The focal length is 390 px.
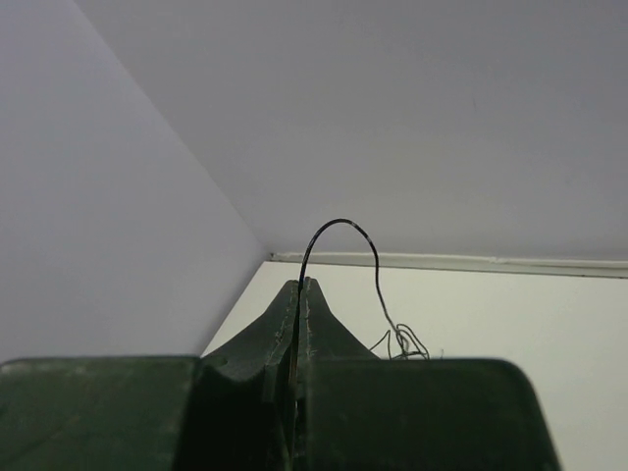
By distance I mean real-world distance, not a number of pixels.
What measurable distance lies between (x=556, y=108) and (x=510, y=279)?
0.322m

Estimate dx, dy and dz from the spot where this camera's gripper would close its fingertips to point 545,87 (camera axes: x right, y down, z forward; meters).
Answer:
(0.297, -0.211, 0.339)

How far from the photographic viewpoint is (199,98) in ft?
2.484

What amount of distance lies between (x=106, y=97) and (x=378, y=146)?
53.0cm

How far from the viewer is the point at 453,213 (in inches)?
28.26

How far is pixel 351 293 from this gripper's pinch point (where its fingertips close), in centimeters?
71.9

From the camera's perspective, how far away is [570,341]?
0.580 m

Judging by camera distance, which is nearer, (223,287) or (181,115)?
(181,115)

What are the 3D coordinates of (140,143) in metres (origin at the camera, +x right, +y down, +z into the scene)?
(-0.364, -0.196, 0.801)

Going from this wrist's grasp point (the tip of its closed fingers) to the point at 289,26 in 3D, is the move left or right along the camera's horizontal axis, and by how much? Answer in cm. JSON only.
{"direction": "left", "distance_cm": 3.3}

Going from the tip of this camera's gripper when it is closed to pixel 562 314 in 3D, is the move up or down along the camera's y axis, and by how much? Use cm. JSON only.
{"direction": "down", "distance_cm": 10.3}

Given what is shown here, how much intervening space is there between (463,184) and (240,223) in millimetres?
585

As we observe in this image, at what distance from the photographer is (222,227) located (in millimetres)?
980

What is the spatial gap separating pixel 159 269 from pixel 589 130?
2.669 feet

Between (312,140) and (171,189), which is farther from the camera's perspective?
(171,189)

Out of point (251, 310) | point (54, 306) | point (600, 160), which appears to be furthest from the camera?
point (251, 310)

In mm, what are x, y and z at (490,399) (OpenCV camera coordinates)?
(14, 13, 31)

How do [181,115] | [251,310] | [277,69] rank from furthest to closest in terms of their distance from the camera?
1. [251,310]
2. [181,115]
3. [277,69]

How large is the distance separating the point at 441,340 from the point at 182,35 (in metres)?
0.693

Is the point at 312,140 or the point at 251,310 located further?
the point at 251,310

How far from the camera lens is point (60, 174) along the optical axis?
689mm

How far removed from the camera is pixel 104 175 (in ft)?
2.459

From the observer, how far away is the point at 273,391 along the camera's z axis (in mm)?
51

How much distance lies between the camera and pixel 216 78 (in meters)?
0.702

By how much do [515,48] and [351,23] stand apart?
21.4cm

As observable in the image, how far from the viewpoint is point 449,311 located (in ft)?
2.340

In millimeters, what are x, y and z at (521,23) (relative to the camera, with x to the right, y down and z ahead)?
(240, -251, 447)
